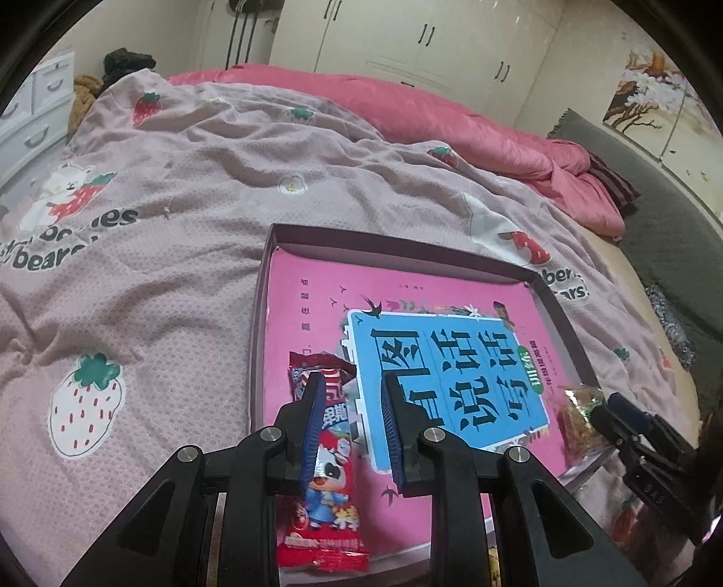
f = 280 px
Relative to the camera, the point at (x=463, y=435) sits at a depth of 162 mm.
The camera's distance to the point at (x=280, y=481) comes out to 61 mm.
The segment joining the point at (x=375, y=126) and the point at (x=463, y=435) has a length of 543 mm.
